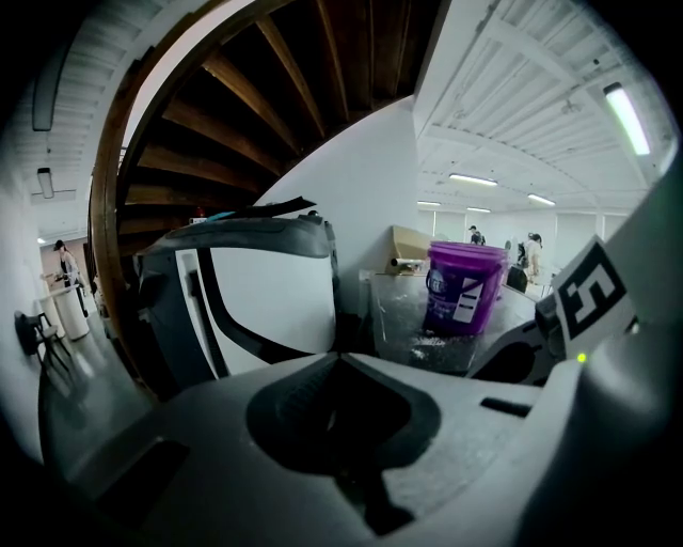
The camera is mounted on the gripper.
Query: Which is closer: pixel [206, 165], the washing machine at pixel [256, 306]? Reply in plain English.
Result: Out of pixel [206, 165] and the washing machine at pixel [256, 306], closest to the camera is the washing machine at pixel [256, 306].
Query: Which is closer: pixel [218, 249], pixel [478, 309]? Reply in plain English.
Result: Out of pixel [218, 249] and pixel [478, 309], closest to the camera is pixel [478, 309].
Query: Which is closer: pixel [387, 331], pixel [402, 204]? Reply in plain English.
Result: Out of pixel [387, 331] and pixel [402, 204], closest to the camera is pixel [387, 331].
Query: Which is closer: pixel [446, 191], pixel [271, 258]? Reply in plain English.
Result: Out of pixel [446, 191] and pixel [271, 258], closest to the camera is pixel [271, 258].
Query: Kindly provide the distance between pixel [271, 258] and the washing machine at pixel [256, 306]. In inches, please. Reply in plain English.
Result: From pixel [271, 258] to the washing machine at pixel [256, 306] it is 4.6 inches.
Query: How far off is pixel [402, 204] from pixel [446, 191]? In inches, please. Reply in plain English.
Result: Pixel [402, 204] lies at a distance from pixel [446, 191] of about 143.5 inches.
